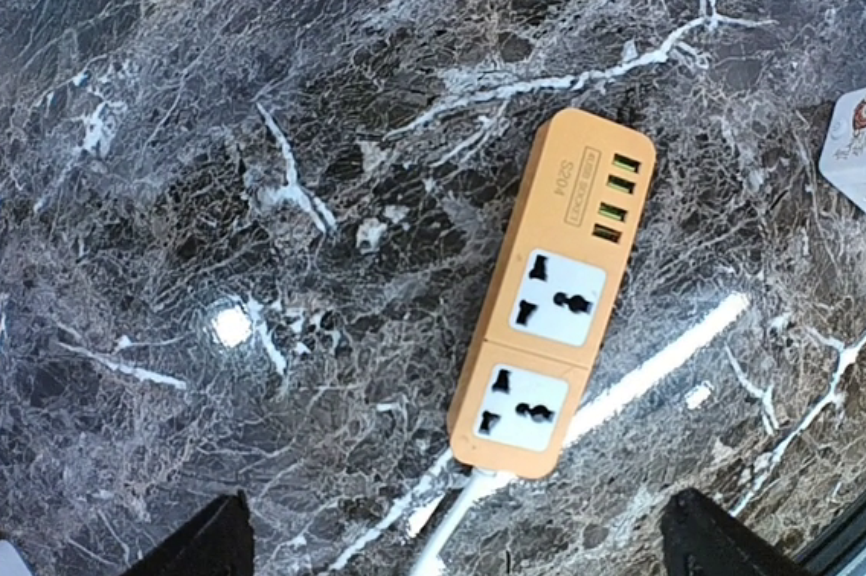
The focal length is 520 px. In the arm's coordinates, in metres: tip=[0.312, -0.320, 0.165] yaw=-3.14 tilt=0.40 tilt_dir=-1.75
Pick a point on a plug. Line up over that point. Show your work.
Plug: pixel (561, 264)
Where the gripper would land: (437, 361)
Offset right in the picture ~ 0.050 m
Offset up in the picture ~ 0.046 m
Picture right, in the arm's axes = (cos(yaw), sin(yaw)) = (cos(-3.14), sin(-3.14)) = (-1.000, -0.002)
Picture up, in the arm's axes = (-sin(yaw), cos(yaw)) = (0.002, -1.000)
Move = offset right * picture right + offset up * picture up = 0.050 * (-1.000, -0.002) + 0.046 * (0.002, -1.000) = (-0.050, -0.046) m
Goal = tip + move = (0.312, -0.320) + (-0.050, -0.046) = (0.262, -0.366) m
Length of the move = sqrt((-0.050)**2 + (-0.046)**2) = 0.068 m
Already lined up (within 0.02 m)? 0.068 >= 0.02, so no
